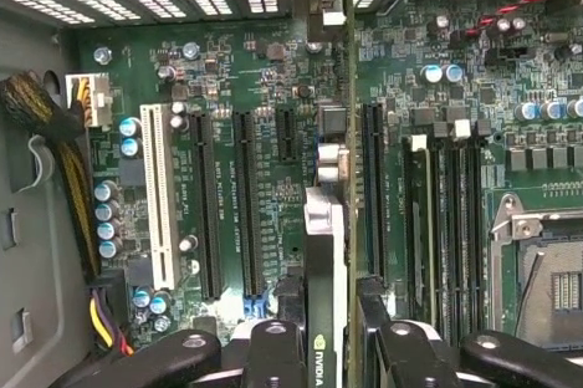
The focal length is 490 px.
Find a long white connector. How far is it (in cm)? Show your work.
Position in the image: (158, 200)
Endpoints: (154, 105), (167, 289)
Apparent span = √((167 − 154)² + (289 − 105)²) = 184 px
Real span ≈ 8.5 cm
Depth = focal length × real span / apparent span = 490 × 8.5 / 184 = 22.6 cm
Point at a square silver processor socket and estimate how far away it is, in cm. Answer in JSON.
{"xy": [562, 275], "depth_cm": 24.4}
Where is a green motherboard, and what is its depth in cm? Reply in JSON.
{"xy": [277, 88], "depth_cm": 23.5}
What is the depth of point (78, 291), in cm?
23.0
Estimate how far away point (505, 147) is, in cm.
24.0
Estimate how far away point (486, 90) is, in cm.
23.8
